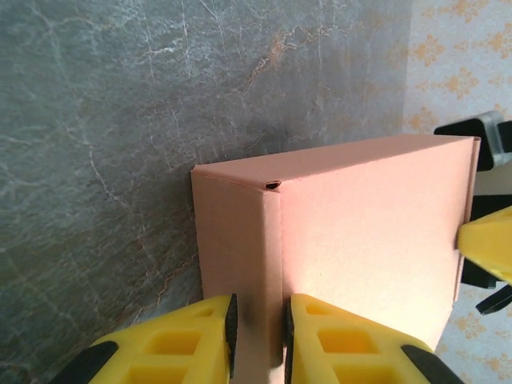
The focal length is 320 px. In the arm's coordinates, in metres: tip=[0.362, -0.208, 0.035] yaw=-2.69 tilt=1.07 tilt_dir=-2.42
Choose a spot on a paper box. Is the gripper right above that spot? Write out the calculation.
Paper box: pixel (349, 224)
Spot straight below the gripper: (251, 307)
Offset right in the picture ~ 0.028 m
Offset up in the picture ~ 0.021 m
Picture right, in the arm's axes = (cos(yaw), sin(yaw)) = (cos(-2.69), sin(-2.69)) = (-0.900, -0.436)
Picture up, in the arm's axes = (-sin(yaw), cos(yaw)) = (0.436, -0.900)
Move = offset right * picture right + offset up * picture up = 0.028 * (-0.900, -0.436) + 0.021 * (0.436, -0.900) = (-0.016, -0.031) m
New position = tip + move = (0.362, -0.208) + (-0.016, -0.031) = (0.346, -0.239) m
Length of the move = sqrt((-0.016)**2 + (-0.031)**2) = 0.035 m
Lined up (within 0.02 m)? 0.035 >= 0.02, so no
